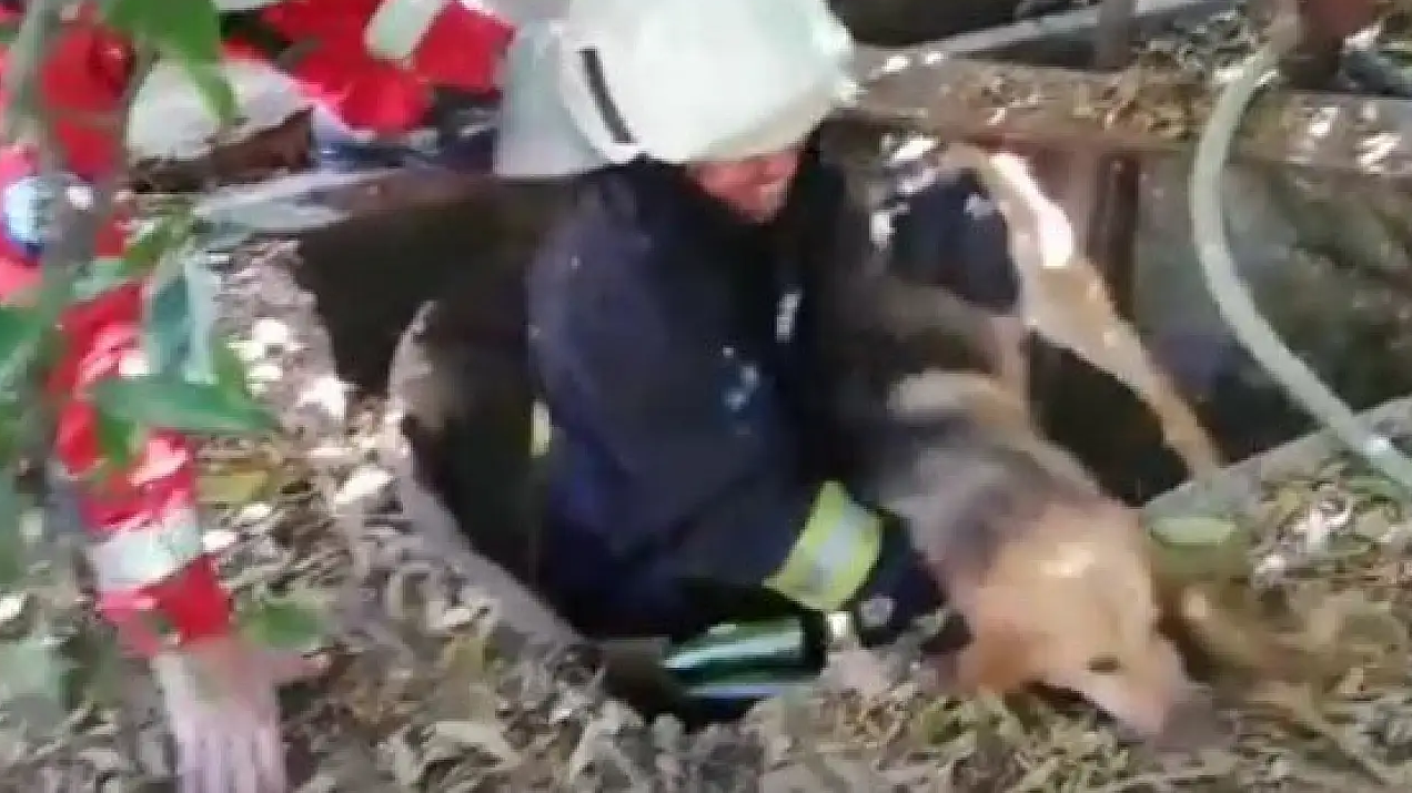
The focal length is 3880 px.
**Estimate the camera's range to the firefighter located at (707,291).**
About 3.897 m.

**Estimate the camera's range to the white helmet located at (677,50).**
About 3.678 m.

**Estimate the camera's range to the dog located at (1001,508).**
About 3.925 m.

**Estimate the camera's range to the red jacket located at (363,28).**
About 4.007 m.

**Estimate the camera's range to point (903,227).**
About 4.274 m.

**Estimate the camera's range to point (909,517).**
About 3.960 m.

